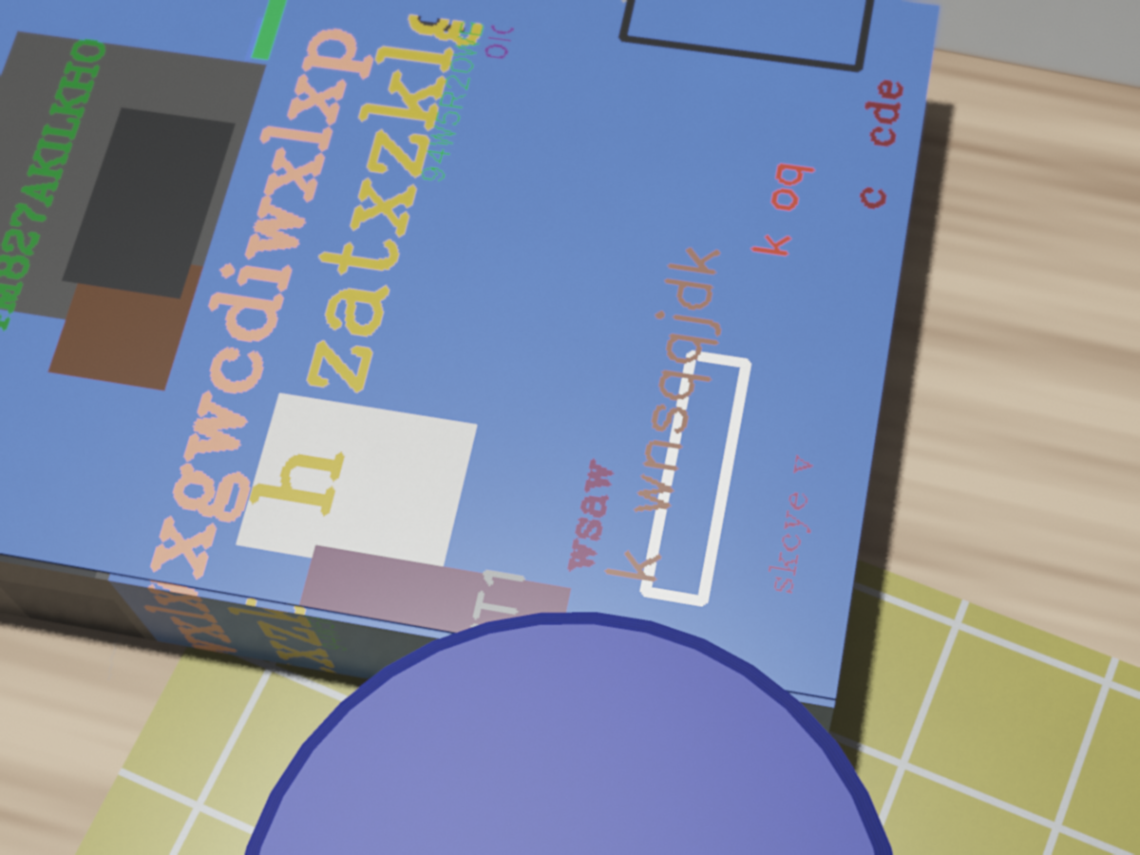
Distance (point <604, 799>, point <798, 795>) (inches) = 0.7
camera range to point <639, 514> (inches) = 11.2
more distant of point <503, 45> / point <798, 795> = point <503, 45>
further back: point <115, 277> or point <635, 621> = point <115, 277>
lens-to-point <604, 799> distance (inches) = 7.3
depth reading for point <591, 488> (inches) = 11.3
